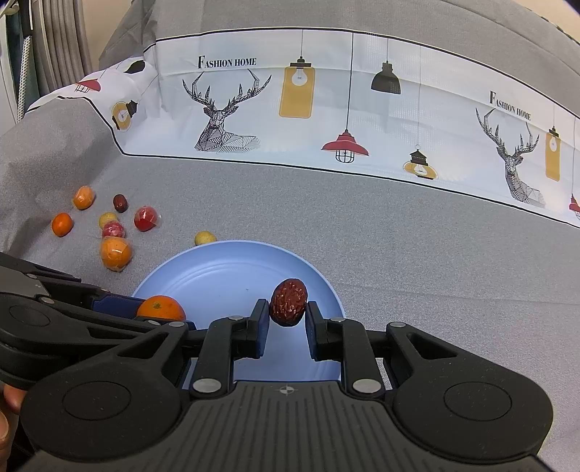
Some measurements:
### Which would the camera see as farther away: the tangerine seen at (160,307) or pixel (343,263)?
Farther: pixel (343,263)

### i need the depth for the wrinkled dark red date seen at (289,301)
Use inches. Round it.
I'd estimate 6 in.

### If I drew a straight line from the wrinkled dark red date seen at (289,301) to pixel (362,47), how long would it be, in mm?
They're about 497 mm apart.

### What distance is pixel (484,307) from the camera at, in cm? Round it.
Around 24 cm.

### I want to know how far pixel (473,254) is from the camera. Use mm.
It's about 294 mm away.

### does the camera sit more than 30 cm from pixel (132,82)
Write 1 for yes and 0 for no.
1

